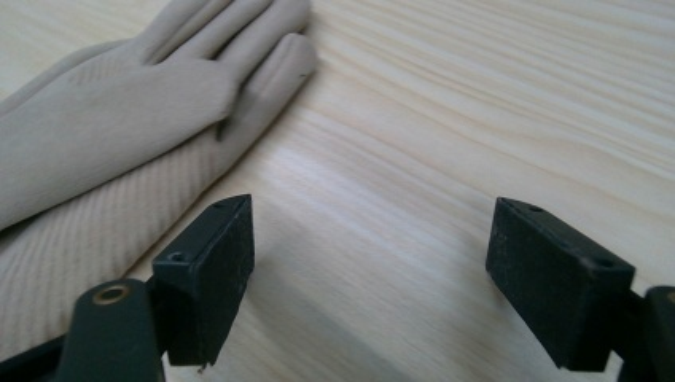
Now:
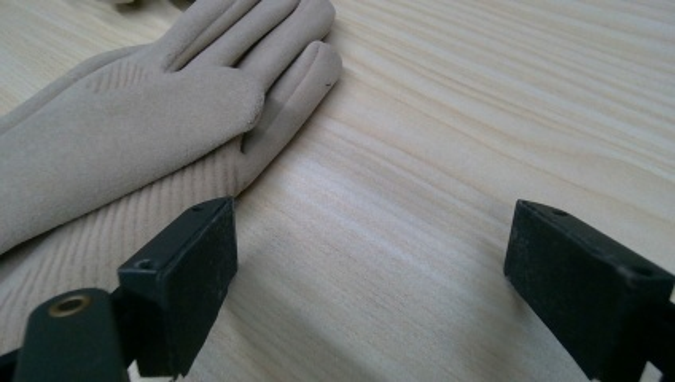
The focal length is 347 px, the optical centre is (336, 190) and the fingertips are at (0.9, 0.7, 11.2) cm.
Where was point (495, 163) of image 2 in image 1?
[465, 149]
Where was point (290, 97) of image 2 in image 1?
[265, 88]
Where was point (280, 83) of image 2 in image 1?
[256, 74]
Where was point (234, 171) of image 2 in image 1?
[210, 158]
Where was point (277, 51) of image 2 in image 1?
[253, 44]
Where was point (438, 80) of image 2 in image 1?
[412, 70]
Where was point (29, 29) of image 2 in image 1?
[17, 26]
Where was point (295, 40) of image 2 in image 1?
[270, 33]
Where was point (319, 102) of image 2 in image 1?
[294, 93]
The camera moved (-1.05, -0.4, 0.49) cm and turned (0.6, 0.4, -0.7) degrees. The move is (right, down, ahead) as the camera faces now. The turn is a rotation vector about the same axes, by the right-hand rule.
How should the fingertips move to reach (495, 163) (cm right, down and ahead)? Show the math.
Same point in image 1: (465, 149)
Lens distortion: small
Corrected for the turn = (465, 149) rotated by (-0.6, -0.4, 0.7) degrees = (463, 154)
Parallax in x = 463 - 495 = -32 px
Pixels from centre = 463 - 336 = 127 px
Depth = (focal length × move right - pixels from centre × move ahead) / parallax = (347 × (-1.05) - 127 × 0.49) / (-32) = (-364.35 - 62.23) / (-32) = -426.58 / (-32) = 13.3 cm
Right of the camera = (x - centre x) × depth / focal length = (495 - 336) × 13.3 / 347 = 6.1 cm
Down from the camera = (y - centre y) × depth / focal length = (163 - 190) × 13.3 / 347 = -1.0 cm
From the fingertips = (right, down, depth) - fingertips = (6.1, -1.0, 13.3) - (0.9, 0.7, 11.2) = (5.2, -1.7, 2.1) cm
Between the fingers? no
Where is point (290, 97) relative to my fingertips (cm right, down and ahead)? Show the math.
Same point in image 1: (265, 88)
Lens distortion: small
Corrected for the turn = (265, 88) rotated by (-0.6, -0.4, 0.7) degrees = (264, 91)
Parallax in x = 264 - 290 = -26 px
Pixels from centre = 264 - 336 = -72 px
Depth = (focal length × move right - pixels from centre × move ahead) / parallax = (347 × (-1.05) - (-72) × 0.49) / (-26) = (-364.35 - (-35.28)) / (-26) = -329.07 / (-26) = 12.7 cm
Right of the camera = (x - centre x) × depth / focal length = (290 - 336) × 12.7 / 347 = -1.7 cm
Down from the camera = (y - centre y) × depth / focal length = (97 - 190) × 12.7 / 347 = -3.4 cm
From the fingertips = (right, down, depth) - fingertips = (-1.7, -3.4, 12.7) - (0.9, 0.7, 11.2) = (-2.6, -4.1, 1.5) cm
Between the fingers? no
